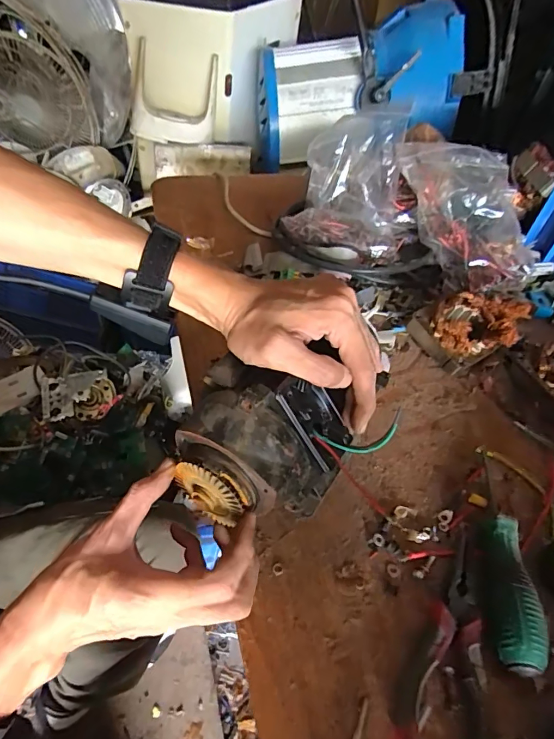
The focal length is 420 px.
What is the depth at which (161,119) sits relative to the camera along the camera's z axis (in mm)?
1139

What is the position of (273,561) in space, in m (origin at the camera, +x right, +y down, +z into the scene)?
(-0.006, 0.153, 0.312)

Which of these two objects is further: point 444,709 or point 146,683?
point 146,683

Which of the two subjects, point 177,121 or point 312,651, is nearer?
point 312,651

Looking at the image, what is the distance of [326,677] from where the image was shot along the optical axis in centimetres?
26.2

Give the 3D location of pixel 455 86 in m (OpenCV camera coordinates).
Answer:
(0.362, -0.580, 1.016)

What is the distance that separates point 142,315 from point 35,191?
112 millimetres

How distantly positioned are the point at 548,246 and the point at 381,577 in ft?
1.838

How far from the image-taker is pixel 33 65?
1192 millimetres

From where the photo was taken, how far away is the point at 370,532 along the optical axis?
34.4 centimetres

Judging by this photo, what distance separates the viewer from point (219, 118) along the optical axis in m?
1.251

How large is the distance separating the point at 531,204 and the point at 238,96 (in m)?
0.869

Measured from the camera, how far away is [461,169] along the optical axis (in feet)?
2.210

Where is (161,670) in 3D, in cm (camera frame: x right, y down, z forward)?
(-24.4, 62.9, 77.8)

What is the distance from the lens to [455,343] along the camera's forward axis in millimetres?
483

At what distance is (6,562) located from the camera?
40.3cm

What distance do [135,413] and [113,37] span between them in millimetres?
1024

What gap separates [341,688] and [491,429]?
29.2 cm

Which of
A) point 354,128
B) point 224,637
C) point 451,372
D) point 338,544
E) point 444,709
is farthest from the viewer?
point 224,637

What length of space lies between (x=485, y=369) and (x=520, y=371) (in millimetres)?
48

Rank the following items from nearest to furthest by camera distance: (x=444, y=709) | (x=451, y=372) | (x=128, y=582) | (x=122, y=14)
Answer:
1. (x=128, y=582)
2. (x=444, y=709)
3. (x=451, y=372)
4. (x=122, y=14)

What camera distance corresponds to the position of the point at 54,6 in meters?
1.155

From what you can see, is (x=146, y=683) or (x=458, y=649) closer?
(x=458, y=649)
